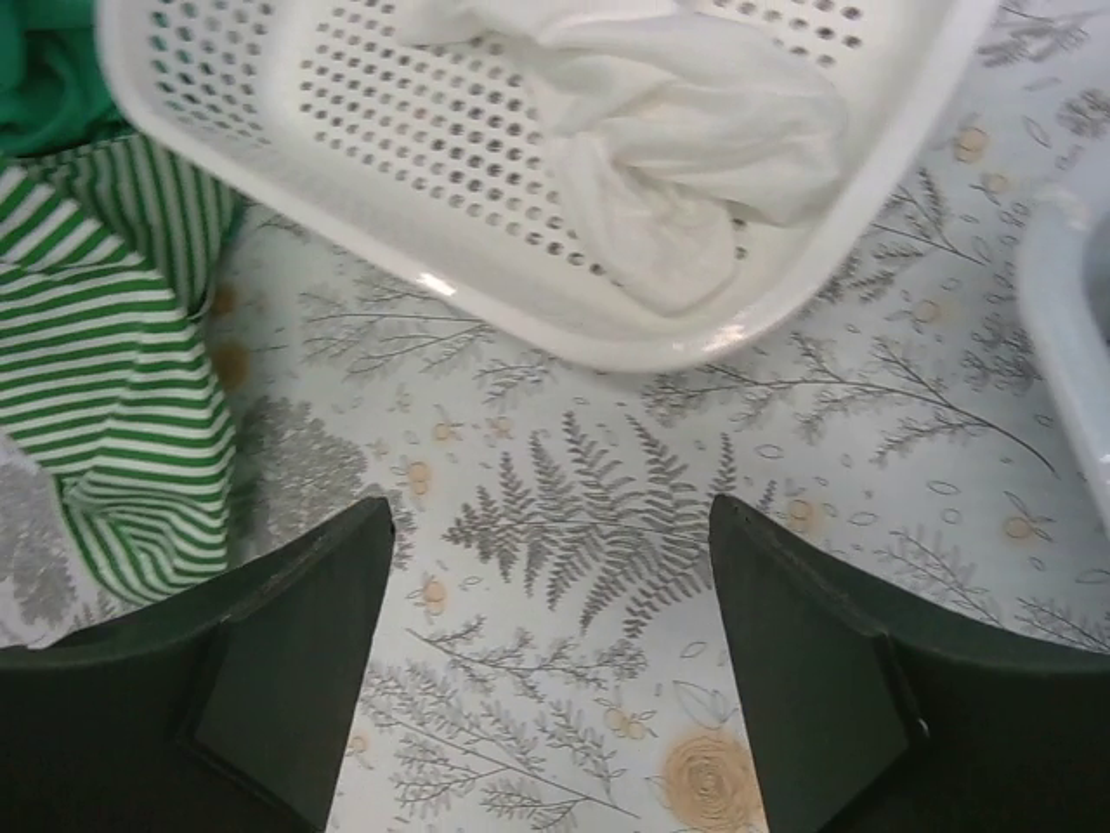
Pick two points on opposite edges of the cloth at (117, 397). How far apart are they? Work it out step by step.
Physical size ≈ 23.9 cm
Edges: (117, 141), (117, 594)
Apparent size = 594 - 141 = 453 px
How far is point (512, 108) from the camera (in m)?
0.33
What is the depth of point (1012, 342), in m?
0.26
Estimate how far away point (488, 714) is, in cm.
32.8
